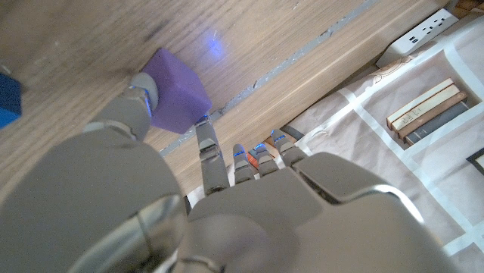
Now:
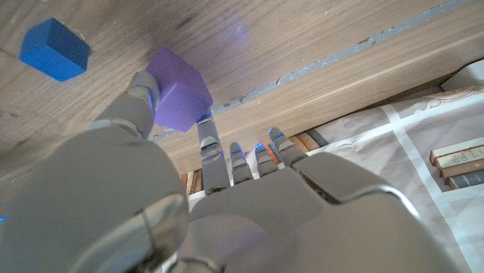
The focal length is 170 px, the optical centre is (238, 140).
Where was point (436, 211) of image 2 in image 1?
[404, 167]
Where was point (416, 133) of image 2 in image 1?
[371, 106]
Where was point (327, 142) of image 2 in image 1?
[302, 134]
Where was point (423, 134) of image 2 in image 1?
[376, 106]
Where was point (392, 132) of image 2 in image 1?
[353, 111]
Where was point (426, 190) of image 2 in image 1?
[393, 152]
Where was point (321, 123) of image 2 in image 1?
[292, 118]
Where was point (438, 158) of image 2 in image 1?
[393, 123]
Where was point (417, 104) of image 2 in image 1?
[366, 82]
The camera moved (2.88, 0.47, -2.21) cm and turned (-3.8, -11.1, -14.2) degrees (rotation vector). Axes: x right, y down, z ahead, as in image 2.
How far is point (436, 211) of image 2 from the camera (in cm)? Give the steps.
Match in image 1: (404, 167)
Lens distortion: small, but non-square pixels can throw off triangulation
Estimated depth: about 32.0 cm
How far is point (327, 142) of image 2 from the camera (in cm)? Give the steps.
Match in image 1: (302, 134)
Lens distortion: small
With the camera's turn undone = (302, 134) rotated by (3.8, 11.1, 14.2) degrees = (344, 143)
Parallax in x = 344 - 327 = 17 px
Pixels from centre = 344 - 238 = 106 px
Depth = (focal length * move right - pixels from centre * move ahead) / parallax = (170 * 2.88 - 106 * (-2.21)) / 17 = (489.6 - (-234.26)) / 17 = 723.86 / 17 = 42.6 cm
